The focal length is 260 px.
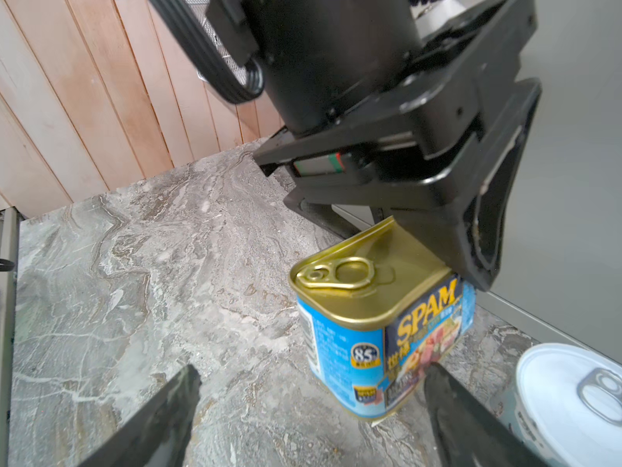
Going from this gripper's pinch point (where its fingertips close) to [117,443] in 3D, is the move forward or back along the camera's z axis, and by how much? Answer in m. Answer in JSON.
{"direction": "back", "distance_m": 0.033}

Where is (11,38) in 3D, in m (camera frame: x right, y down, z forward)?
(-0.450, -0.276, 0.383)

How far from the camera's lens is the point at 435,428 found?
90 millimetres

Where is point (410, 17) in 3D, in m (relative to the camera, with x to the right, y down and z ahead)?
(0.031, -0.062, 0.079)

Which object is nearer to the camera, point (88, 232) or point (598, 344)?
point (598, 344)

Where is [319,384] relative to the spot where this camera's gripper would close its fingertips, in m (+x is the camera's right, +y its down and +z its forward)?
(0.008, 0.068, 0.122)

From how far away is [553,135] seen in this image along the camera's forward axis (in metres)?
0.170

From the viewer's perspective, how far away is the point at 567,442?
134mm

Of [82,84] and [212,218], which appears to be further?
[82,84]

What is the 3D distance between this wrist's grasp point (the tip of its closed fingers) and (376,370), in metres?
0.026

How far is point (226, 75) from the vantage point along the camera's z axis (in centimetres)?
7.1

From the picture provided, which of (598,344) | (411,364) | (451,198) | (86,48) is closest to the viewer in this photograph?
(451,198)

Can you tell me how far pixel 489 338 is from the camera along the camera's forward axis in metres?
0.239

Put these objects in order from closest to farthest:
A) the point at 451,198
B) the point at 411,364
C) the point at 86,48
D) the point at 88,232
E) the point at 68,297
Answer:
the point at 451,198
the point at 411,364
the point at 68,297
the point at 88,232
the point at 86,48

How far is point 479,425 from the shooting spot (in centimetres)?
6.7

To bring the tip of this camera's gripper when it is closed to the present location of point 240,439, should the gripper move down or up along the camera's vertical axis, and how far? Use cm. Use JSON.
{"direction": "down", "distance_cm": 9.2}

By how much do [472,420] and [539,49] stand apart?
0.656 feet

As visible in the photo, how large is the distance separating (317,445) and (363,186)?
187 mm

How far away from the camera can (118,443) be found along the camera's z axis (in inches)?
2.46

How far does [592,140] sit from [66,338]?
0.452 m

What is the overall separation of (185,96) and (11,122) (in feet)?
0.922

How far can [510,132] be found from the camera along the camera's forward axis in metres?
0.078

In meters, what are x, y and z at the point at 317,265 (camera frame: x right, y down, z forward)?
(0.003, 0.014, 0.125)

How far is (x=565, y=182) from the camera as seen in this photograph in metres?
0.175

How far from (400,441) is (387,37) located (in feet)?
0.740

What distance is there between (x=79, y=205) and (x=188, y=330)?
369mm

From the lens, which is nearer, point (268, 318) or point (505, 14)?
point (505, 14)
